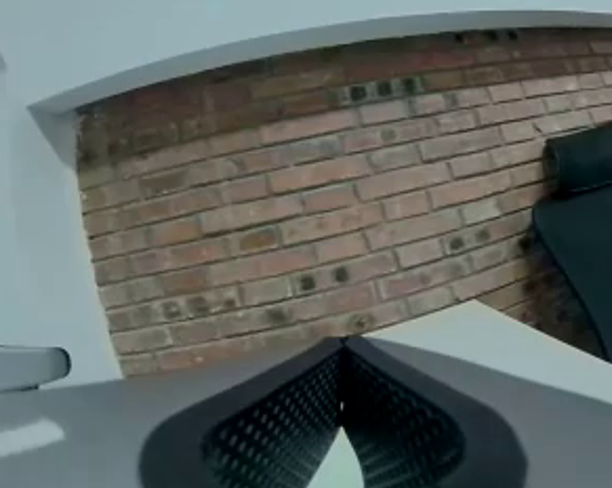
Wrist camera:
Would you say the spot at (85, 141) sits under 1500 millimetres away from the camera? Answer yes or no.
Yes.
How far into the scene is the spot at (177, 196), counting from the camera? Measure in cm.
71.8 centimetres.
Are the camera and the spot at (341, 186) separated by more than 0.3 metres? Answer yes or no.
Yes.
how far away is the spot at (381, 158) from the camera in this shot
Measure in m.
0.707 metres.
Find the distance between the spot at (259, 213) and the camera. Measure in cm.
71.9 centimetres.
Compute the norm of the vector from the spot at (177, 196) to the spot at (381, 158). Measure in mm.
486 millimetres.
